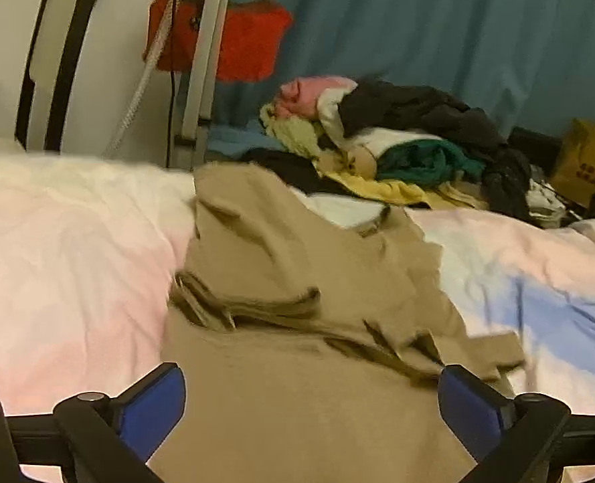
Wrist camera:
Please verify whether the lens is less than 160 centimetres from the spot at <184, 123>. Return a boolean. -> true
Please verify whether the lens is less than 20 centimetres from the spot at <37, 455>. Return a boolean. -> true
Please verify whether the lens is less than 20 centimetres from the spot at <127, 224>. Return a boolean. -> false
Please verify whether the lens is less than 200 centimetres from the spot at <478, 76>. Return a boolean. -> true
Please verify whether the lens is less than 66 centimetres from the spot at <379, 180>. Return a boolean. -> false
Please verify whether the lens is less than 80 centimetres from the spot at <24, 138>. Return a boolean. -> false
